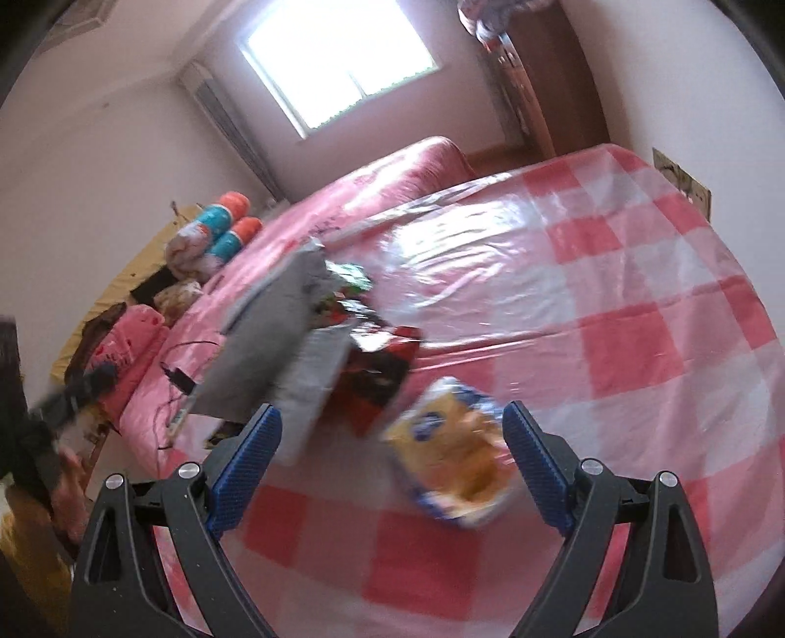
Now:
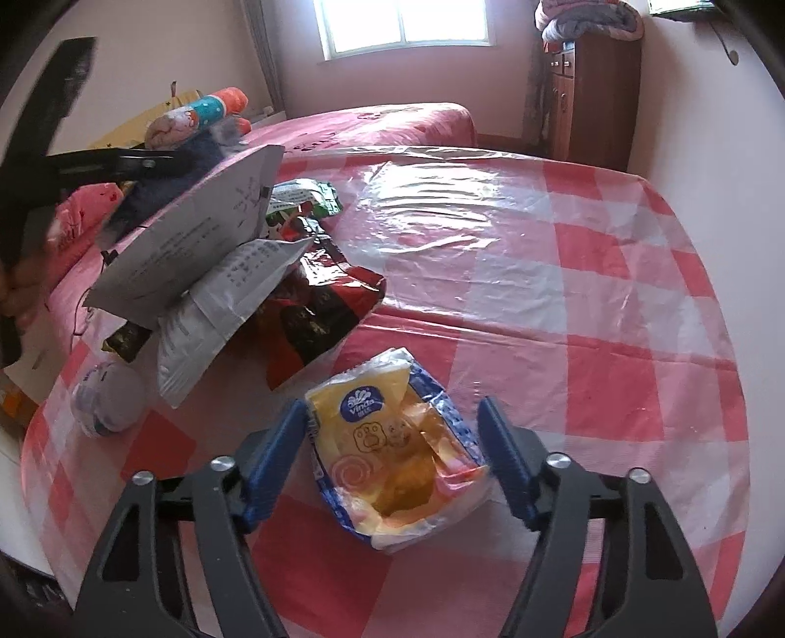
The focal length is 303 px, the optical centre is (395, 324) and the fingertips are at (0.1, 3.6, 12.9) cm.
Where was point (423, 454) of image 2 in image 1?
[481, 446]
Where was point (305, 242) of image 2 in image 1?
[353, 320]
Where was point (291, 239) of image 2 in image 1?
[341, 321]
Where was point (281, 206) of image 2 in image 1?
[322, 295]
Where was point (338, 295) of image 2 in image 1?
[391, 353]
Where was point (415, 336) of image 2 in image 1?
[458, 364]
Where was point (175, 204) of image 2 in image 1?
[244, 319]
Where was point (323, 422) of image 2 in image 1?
[402, 448]
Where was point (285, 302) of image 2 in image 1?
[352, 370]
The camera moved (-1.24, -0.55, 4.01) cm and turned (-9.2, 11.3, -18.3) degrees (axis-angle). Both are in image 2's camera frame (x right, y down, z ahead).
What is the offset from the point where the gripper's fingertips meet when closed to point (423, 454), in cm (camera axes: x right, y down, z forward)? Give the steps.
In image 1: (481, 446)
Lens distortion: too large to triangulate
Depth ~ 10.2 cm
Right of the camera ~ 1.0 cm
Down from the camera ~ 4.7 cm
Offset = (right, down, depth) - fingertips = (1.0, 4.7, 10.2) - (0.1, 3.6, 12.9) = (0.9, 1.1, -2.7) cm
Between the fingers? maybe
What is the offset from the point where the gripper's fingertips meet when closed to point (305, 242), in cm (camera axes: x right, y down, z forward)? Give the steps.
In image 1: (353, 320)
Lens distortion: small
With the camera's turn undone = (353, 320) rotated by (9.2, -11.3, 18.3) degrees = (301, 246)
Disparity in x = 301 - 305 = -4 px, too small to triangulate
Depth ~ 12.9 cm
Right of the camera ~ -4.1 cm
Down from the camera ~ -3.7 cm
Offset = (right, down, depth) - fingertips = (-4.1, -3.7, 12.9) - (0.1, 3.6, 12.9) = (-4.2, -7.3, 0.0) cm
Between the fingers? no
